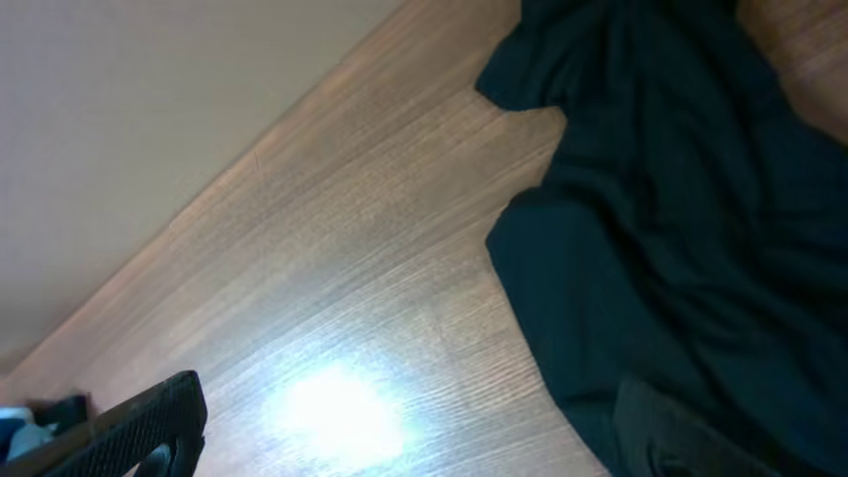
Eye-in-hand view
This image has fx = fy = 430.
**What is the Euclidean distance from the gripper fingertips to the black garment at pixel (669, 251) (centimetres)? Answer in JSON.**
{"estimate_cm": 23.9}

